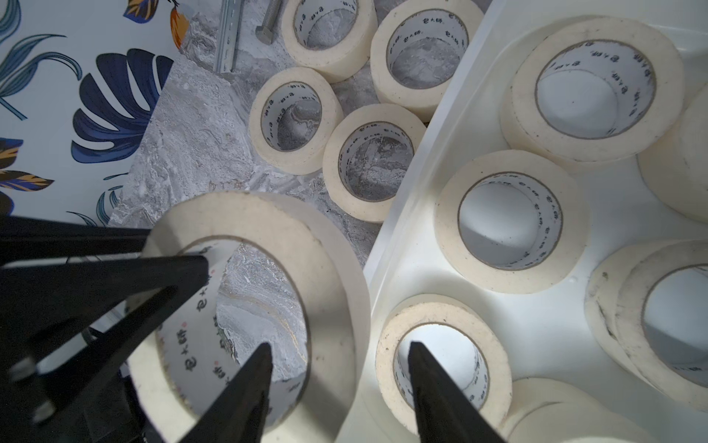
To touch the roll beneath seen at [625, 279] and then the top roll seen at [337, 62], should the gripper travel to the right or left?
left

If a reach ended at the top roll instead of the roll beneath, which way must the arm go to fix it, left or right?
right

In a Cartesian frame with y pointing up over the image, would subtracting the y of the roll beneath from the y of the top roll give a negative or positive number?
positive

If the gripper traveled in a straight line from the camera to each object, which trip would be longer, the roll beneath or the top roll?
the top roll

